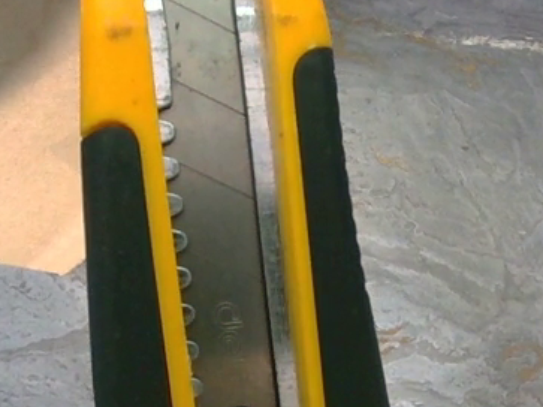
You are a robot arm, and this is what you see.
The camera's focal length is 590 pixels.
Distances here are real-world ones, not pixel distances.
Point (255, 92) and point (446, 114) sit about 17.2 centimetres from each other.
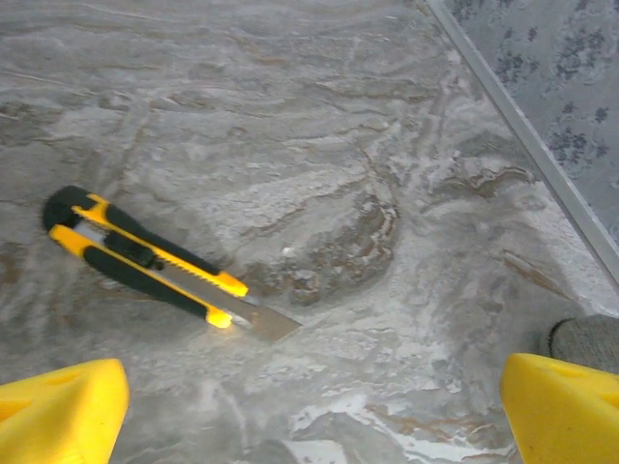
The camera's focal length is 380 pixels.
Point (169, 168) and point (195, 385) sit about 15.6 centimetres from each other.
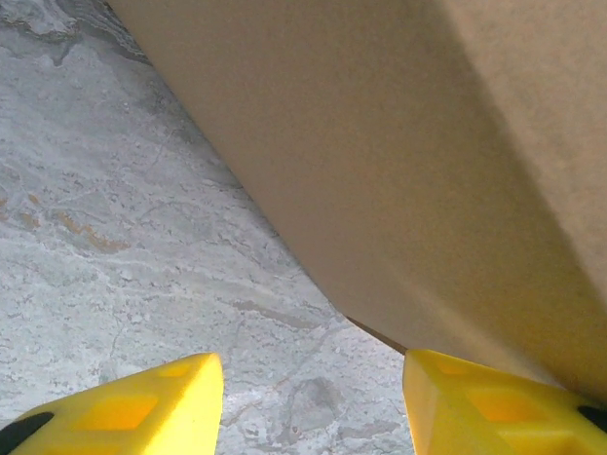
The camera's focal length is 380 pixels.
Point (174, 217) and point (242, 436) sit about 11.7 centimetres from each other.
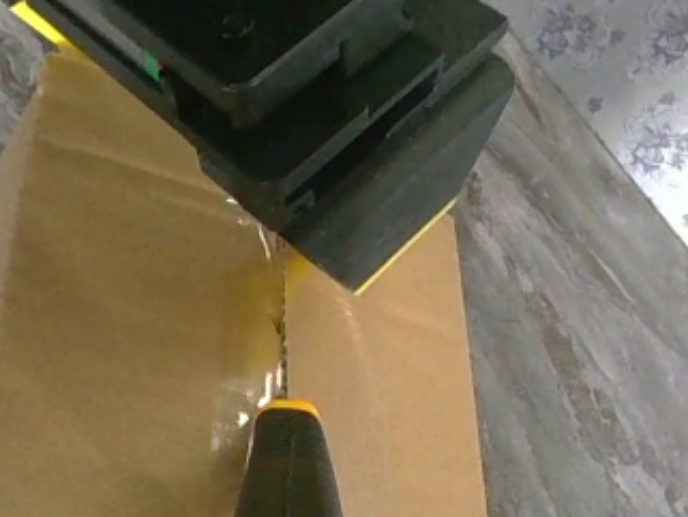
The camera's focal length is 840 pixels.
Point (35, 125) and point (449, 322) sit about 12.2 centimetres from each other.
